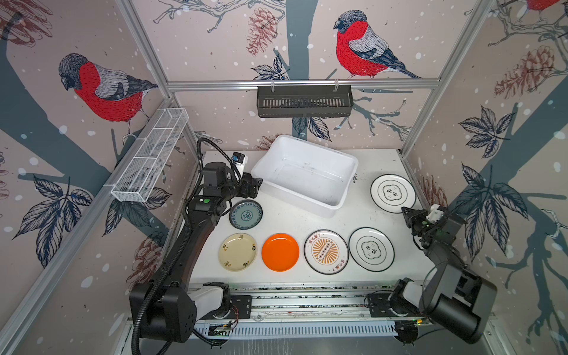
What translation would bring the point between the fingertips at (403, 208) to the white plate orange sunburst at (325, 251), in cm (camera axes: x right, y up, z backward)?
-31.6, -17.4, 0.8
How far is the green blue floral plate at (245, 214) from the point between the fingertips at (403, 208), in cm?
67.5
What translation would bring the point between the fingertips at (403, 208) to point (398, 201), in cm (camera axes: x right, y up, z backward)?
-1.0, 2.4, -1.8
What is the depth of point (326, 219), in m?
0.960
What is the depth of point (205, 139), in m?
0.628
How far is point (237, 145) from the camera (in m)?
1.235
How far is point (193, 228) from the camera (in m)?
0.498
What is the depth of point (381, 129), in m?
1.163
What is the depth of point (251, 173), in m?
0.959
